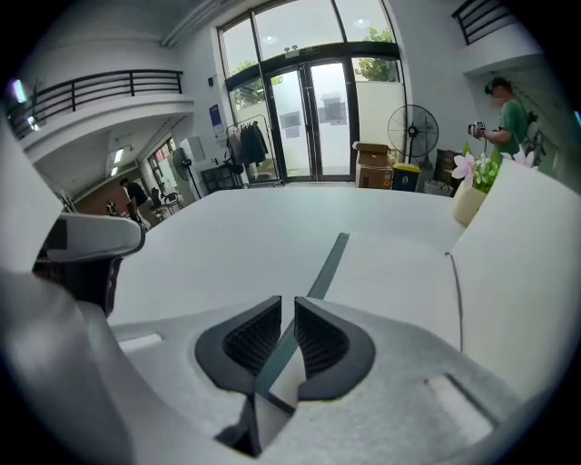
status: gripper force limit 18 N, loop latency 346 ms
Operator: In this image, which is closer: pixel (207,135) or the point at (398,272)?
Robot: The point at (398,272).
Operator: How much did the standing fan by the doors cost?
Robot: The photo can't tell me what the fan cost.
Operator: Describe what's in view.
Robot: A black-tipped gripper is over a large white surface with a dark strip on it, in a bright high-ceilinged room with tall glass doors, a fan, cardboard boxes, hanging clothes, flowers and people in the background.
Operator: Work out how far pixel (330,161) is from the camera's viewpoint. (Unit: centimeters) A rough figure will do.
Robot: 250 centimetres.
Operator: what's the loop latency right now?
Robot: 346 ms
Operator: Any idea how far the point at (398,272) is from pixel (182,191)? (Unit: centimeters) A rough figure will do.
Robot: 490 centimetres.
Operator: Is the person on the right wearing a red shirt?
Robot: No, the shirt is green.
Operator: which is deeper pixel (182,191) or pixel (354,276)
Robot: Pixel (182,191).
